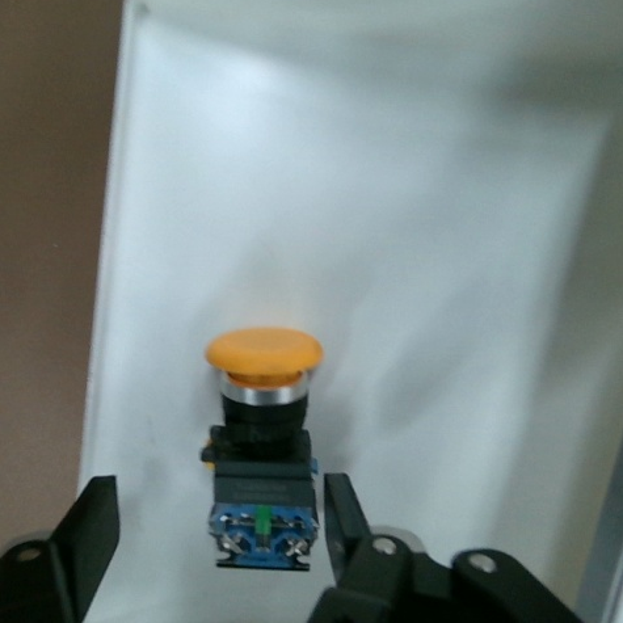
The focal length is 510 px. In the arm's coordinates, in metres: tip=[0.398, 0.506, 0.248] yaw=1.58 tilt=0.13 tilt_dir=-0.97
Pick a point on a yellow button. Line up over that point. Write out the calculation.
Yellow button: at (260, 361)
Where the gripper would land: (250, 393)
Gap right in the image ≈ 0.005 m
Gap up in the image ≈ 0.015 m
Image right, in the arm's axes = (cos(yaw), sin(yaw)) = (cos(1.58), sin(1.58)) = (-0.009, 1.000)
Image up, in the arm's axes = (-sin(yaw), cos(yaw)) = (-1.000, -0.009)
Move = gap right · image right + gap up · image up = 0.005 · (-0.009, 1.000) + 0.015 · (-1.000, -0.009) = (-0.015, 0.005) m
Target = tip + move = (0.398, 0.506) + (-0.015, 0.005) = (0.383, 0.511) m
Length of the move = √((-0.015)² + 0.005²) = 0.016 m
Already lined up (within 0.02 m)? 0.016 < 0.02, so yes
